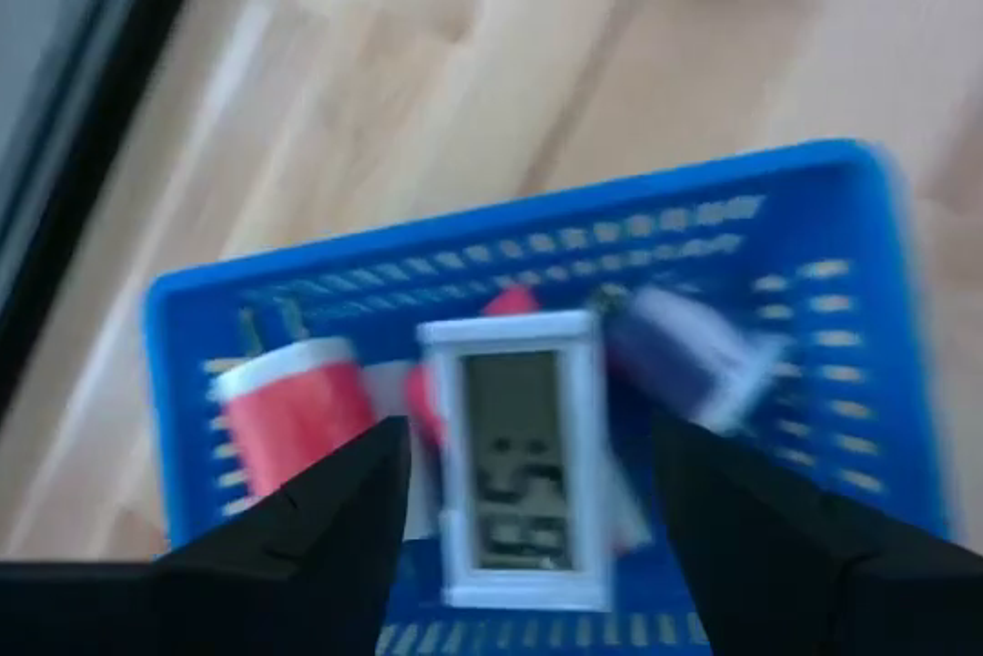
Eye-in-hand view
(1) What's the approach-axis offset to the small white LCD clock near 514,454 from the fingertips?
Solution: Roughly 0.9 cm
